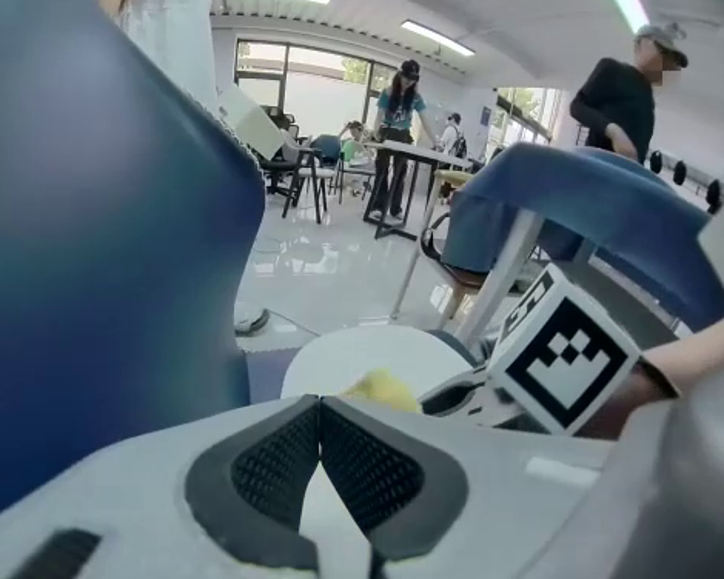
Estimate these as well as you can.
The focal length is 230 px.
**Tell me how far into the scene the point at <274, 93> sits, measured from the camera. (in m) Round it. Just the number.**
3.5

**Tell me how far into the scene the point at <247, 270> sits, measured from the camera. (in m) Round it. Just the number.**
1.2

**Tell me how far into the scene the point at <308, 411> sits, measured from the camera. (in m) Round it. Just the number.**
0.1

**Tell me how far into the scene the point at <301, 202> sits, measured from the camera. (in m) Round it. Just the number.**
2.6

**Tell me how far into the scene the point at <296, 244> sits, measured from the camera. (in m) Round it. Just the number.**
1.6

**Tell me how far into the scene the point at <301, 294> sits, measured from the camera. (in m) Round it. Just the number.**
1.2

